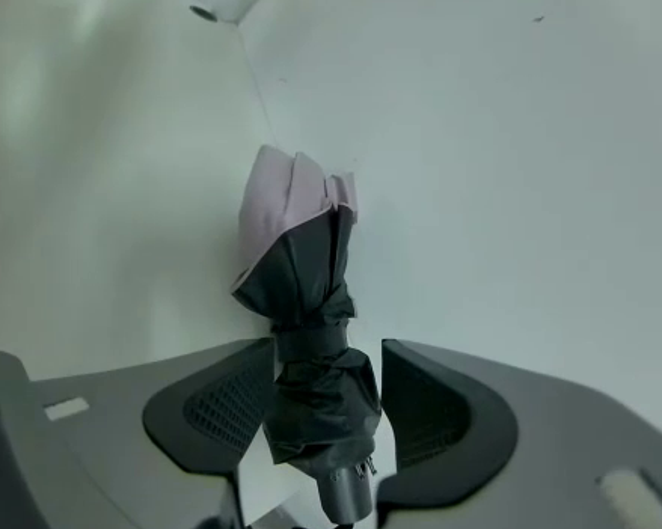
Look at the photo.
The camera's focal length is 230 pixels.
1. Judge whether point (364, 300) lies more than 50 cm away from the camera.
nope
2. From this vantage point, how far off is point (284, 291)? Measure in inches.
About 4.6 in from the camera.
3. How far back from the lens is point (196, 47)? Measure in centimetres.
21.2 cm or so.
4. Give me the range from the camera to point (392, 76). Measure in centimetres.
Roughly 15.7 cm.
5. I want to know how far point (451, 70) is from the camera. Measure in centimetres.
Depth: 12.7 cm.
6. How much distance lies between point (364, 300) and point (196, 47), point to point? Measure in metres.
0.413 m
